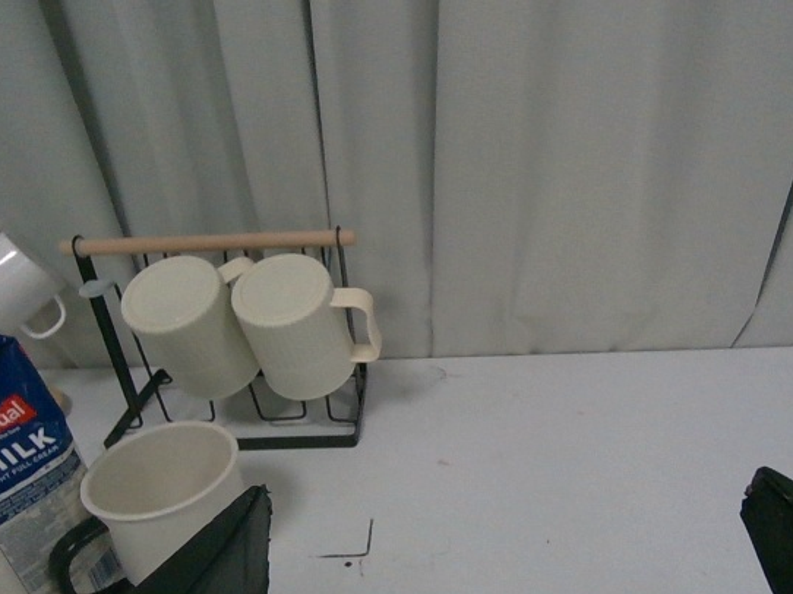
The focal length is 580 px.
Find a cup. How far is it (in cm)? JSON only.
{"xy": [287, 303], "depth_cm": 43.4}
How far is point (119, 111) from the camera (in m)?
0.496
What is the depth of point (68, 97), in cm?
48.4
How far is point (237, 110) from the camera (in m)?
0.481
